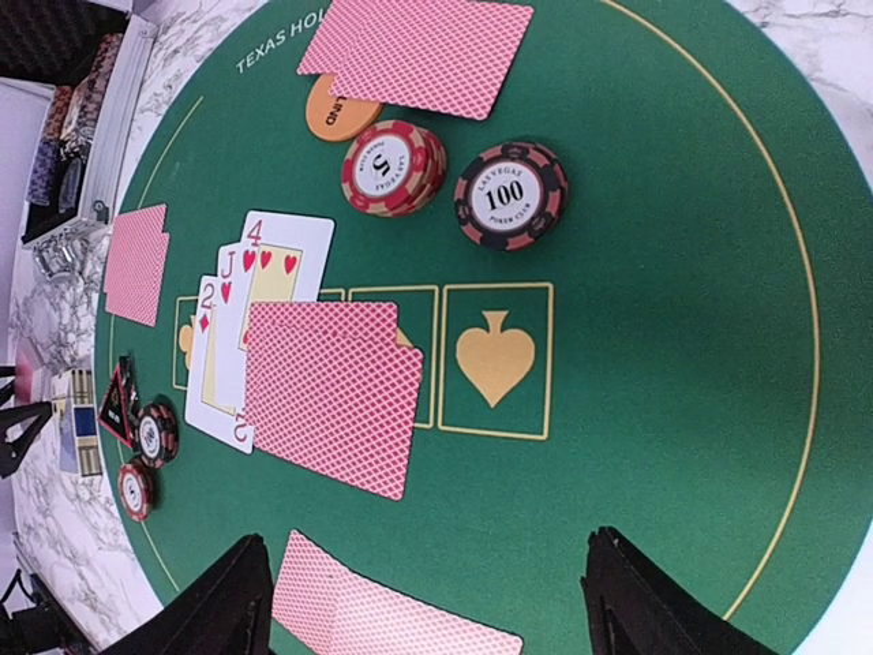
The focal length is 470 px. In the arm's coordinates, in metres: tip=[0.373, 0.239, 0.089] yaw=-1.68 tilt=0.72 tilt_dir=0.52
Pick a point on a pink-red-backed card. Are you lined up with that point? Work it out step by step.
Pink-red-backed card: at (404, 60)
Spot straight below the gripper: (525, 486)
Error right in the image: about -0.044 m
Error up in the image: about 0.184 m
Image right, in the arm's axes = (cos(yaw), sin(yaw)) = (cos(-1.68), sin(-1.68)) = (-0.109, -0.994)
Image up, in the arm's axes = (-sin(yaw), cos(yaw)) = (0.994, -0.109)
Move = error right * image right + error up * image up = -0.044 * (-0.109, -0.994) + 0.184 * (0.994, -0.109) = (0.188, 0.024) m
New position = tip + move = (0.373, 0.239) + (0.188, 0.024) = (0.561, 0.263) m
Length of the move = sqrt(0.188^2 + 0.024^2) = 0.190 m
Lined up (within 0.02 m)? 0.190 >= 0.02, so no
